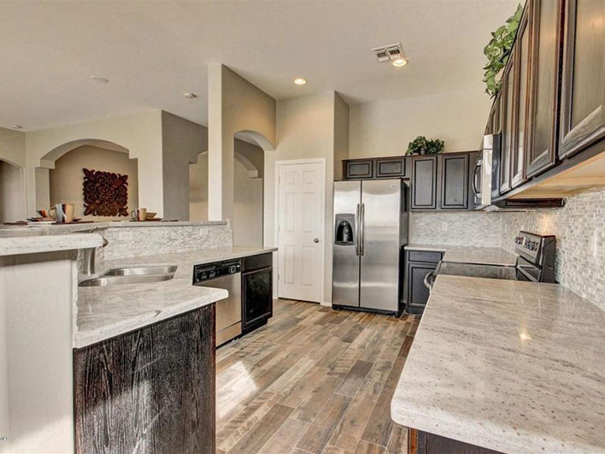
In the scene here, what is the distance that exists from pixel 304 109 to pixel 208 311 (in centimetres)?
388

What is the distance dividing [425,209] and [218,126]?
2.87 m

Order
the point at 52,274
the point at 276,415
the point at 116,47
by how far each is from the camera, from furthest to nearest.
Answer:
the point at 116,47, the point at 276,415, the point at 52,274

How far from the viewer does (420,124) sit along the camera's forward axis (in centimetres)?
446

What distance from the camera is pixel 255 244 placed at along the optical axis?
300 inches

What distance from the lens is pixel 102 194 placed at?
717cm

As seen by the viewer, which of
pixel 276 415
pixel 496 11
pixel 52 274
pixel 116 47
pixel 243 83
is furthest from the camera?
pixel 243 83

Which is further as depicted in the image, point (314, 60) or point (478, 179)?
point (314, 60)

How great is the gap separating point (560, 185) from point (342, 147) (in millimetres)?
3721

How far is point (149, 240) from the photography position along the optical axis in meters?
2.89

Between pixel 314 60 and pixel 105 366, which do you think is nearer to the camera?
pixel 105 366

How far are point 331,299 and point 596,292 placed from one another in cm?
337

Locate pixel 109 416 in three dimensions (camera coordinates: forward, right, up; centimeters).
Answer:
(92, -56, -55)

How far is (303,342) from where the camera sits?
3152mm

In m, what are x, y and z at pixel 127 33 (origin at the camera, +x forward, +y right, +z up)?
(3.11, -1.71, 1.89)

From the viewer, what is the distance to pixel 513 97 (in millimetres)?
1460

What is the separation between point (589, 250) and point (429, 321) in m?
0.83

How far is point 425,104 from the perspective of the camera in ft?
14.5

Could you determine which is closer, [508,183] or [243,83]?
[508,183]

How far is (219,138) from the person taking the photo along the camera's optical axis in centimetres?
360

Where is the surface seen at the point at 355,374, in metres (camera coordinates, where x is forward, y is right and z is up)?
(2.50, 0.43, -1.20)

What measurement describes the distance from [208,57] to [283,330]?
316cm

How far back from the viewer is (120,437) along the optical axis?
960 mm
